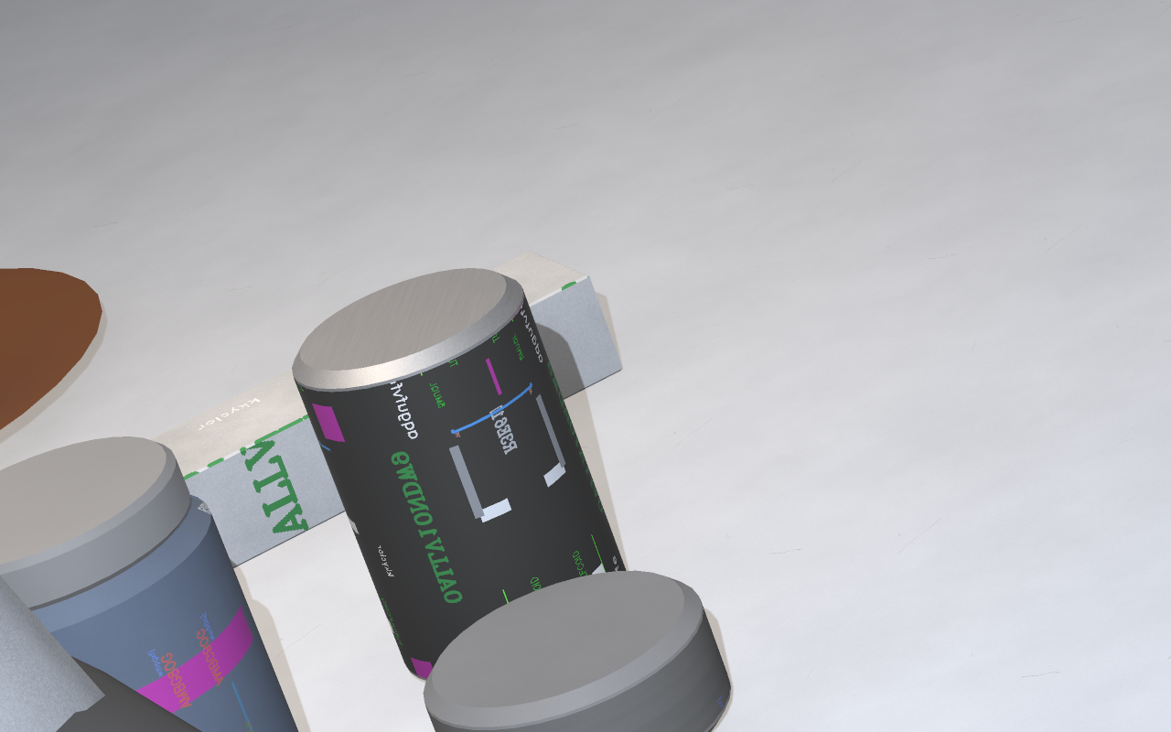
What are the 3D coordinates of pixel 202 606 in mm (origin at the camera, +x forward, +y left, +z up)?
(1257, 101, -63)

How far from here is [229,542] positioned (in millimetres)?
1594

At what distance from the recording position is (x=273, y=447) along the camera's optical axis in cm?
159.4

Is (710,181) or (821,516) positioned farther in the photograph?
(710,181)

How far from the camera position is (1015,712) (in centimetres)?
131.2

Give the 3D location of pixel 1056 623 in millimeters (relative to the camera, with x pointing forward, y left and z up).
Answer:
(1354, -134, -73)

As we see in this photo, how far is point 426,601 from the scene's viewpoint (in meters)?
1.432

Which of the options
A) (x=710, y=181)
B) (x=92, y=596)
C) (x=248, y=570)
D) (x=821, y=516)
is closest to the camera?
(x=92, y=596)

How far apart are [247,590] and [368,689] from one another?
117 mm

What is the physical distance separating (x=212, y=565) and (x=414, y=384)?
0.502ft

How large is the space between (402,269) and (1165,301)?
37.8 cm

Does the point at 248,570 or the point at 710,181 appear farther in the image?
the point at 710,181

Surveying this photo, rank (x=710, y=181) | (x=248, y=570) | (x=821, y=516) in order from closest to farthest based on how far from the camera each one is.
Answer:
1. (x=821, y=516)
2. (x=248, y=570)
3. (x=710, y=181)

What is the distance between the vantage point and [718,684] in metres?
1.363

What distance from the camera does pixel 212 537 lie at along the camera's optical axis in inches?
49.94

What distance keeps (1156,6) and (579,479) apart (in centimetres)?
45.9

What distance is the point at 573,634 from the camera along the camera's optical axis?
1.369 metres

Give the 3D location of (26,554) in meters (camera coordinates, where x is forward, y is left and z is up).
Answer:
(1.237, 0.145, -0.049)

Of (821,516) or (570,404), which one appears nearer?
(821,516)

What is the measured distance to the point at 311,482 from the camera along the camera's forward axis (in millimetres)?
1603

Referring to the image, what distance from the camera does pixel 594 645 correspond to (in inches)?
53.45

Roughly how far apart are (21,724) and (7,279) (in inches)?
35.60

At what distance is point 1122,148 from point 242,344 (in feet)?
1.141
